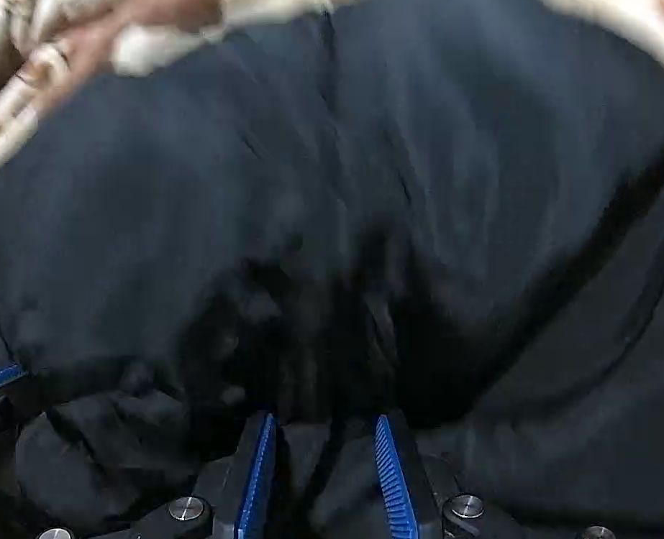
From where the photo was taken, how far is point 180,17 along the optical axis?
0.413 meters

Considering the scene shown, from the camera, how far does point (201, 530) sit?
68 mm

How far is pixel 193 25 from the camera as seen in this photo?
1.362 feet

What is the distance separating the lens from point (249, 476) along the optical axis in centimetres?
8.4

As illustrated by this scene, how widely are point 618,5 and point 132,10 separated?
1.796ft

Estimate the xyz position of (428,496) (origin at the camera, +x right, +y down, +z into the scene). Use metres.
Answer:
(0.019, 0.044, 0.077)

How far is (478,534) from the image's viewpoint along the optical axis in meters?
0.065

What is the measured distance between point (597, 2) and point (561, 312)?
0.906 ft

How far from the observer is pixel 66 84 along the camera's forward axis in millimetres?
460

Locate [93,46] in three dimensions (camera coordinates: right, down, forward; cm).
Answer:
(-32.8, -32.2, 49.7)

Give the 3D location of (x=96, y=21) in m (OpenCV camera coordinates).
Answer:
(-0.348, -0.384, 0.523)

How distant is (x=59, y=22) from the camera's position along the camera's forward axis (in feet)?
1.694

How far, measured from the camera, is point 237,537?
66 mm

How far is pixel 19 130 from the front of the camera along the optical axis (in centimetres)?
43.0
